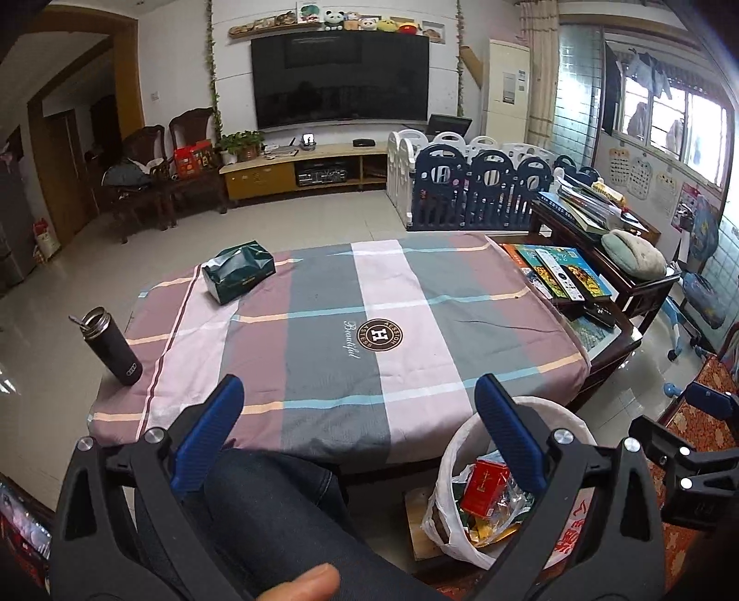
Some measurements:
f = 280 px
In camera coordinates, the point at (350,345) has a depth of 49.1 centimetres.
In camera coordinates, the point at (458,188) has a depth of 165.3 centimetres.
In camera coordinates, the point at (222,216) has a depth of 222.3 centimetres.
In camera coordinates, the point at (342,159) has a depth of 225.9 centimetres.
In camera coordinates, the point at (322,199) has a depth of 234.0 centimetres.
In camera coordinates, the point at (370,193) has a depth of 240.7 centimetres.
